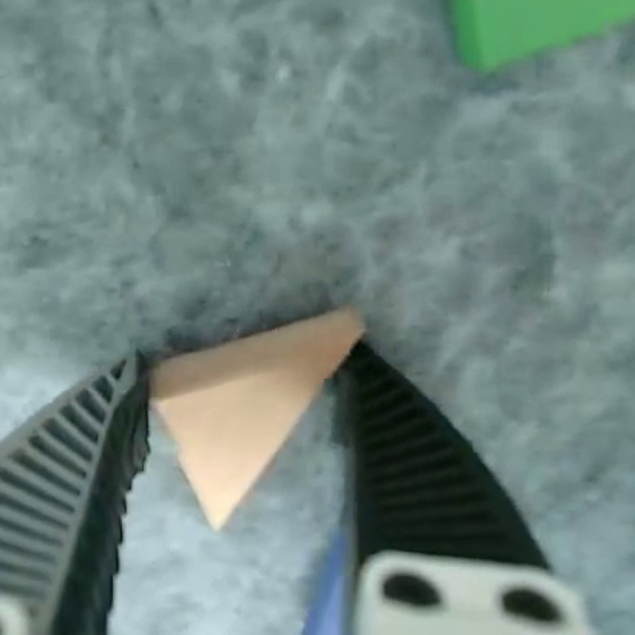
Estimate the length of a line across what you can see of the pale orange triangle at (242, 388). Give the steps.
Actual span ~ 2.0 cm
Opposite edges: (193, 352), (294, 426)
Span in pixels = sqrt((294 - 193)**2 + (426 - 352)**2) = 125 px
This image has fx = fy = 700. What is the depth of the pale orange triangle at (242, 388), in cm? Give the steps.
Depth = focal length * actual span / span in pixels = 700 * 2.0 / 125 = 11.2 cm
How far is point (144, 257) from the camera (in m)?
0.105
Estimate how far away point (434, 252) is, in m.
0.108
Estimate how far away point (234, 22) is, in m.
0.091
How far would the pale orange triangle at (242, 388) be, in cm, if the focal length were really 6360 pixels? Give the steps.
Depth = focal length * actual span / span in pixels = 6360 * 2.0 / 125 = 101.8 cm
